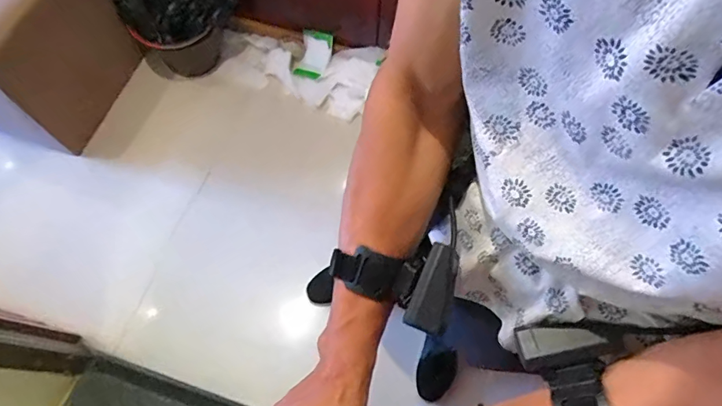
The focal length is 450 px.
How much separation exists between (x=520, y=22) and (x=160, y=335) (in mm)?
1445

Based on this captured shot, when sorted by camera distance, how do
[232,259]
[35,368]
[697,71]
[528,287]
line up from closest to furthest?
[697,71] → [528,287] → [35,368] → [232,259]

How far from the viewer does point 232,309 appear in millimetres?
1521

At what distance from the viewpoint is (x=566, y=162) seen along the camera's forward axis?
0.275 m

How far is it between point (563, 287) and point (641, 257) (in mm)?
82

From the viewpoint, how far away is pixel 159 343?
1395 mm

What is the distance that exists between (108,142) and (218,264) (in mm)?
605

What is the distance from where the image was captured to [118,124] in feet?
5.252

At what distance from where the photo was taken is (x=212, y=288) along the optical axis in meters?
1.486

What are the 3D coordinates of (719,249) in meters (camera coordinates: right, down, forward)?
(0.169, 0.022, 0.213)

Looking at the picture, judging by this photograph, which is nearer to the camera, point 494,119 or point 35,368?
point 494,119

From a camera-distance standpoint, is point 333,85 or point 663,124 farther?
point 333,85

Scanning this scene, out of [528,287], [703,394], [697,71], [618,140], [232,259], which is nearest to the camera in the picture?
[697,71]

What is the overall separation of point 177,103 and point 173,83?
73 millimetres

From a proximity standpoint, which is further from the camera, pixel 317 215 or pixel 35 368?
pixel 317 215

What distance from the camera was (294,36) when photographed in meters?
1.580

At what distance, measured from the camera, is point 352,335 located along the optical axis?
0.347 meters

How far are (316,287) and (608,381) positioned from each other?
1014 mm

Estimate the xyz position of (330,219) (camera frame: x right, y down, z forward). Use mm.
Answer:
(-112, 60, 1629)

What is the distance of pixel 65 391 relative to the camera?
3.704 ft

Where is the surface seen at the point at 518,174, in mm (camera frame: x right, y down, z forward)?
(103, -18, 295)

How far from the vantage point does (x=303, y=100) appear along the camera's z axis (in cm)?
154.6

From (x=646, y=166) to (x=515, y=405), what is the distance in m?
0.206
